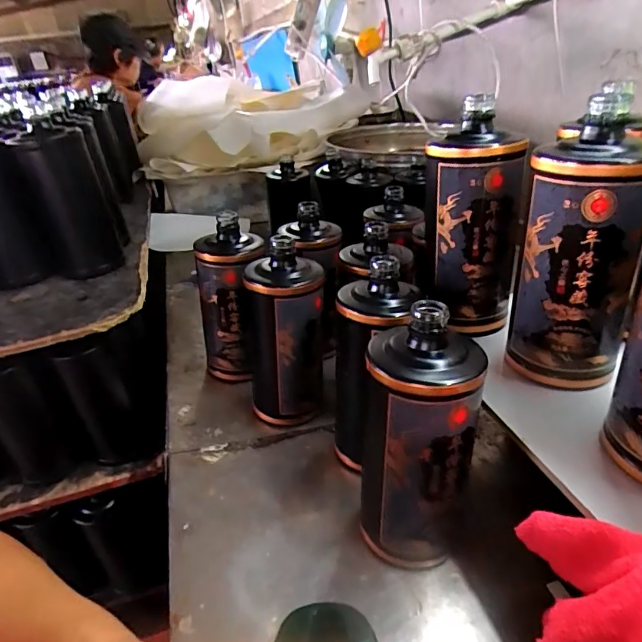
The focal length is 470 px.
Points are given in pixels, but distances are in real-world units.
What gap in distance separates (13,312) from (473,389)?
1.683ft

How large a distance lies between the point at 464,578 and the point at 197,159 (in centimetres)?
97.6

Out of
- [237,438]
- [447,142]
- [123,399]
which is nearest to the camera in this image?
[447,142]

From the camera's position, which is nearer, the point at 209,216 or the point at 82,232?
the point at 82,232

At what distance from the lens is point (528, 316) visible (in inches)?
14.09

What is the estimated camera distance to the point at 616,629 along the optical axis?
205mm

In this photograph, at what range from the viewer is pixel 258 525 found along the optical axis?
1.302ft

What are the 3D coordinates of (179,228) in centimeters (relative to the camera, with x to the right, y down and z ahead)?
(-33.3, -21.8, 111.6)

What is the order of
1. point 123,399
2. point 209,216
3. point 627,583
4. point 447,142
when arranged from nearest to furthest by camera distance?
1. point 627,583
2. point 447,142
3. point 123,399
4. point 209,216

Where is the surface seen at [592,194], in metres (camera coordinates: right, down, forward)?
(0.168, -0.078, 0.292)

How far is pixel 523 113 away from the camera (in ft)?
2.651

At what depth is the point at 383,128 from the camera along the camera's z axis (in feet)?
3.382

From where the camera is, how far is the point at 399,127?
1026 mm

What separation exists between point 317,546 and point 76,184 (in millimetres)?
496

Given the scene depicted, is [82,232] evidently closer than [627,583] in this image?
No

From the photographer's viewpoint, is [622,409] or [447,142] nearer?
[622,409]

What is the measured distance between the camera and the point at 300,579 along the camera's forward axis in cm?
35.0

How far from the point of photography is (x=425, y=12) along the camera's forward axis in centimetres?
109.9

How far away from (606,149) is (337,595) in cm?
34.9

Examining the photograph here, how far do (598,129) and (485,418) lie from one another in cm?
31.0

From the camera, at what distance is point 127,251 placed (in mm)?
665

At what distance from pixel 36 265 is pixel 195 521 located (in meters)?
0.408

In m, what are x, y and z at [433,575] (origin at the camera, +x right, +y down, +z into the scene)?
(0.084, 0.189, 0.352)
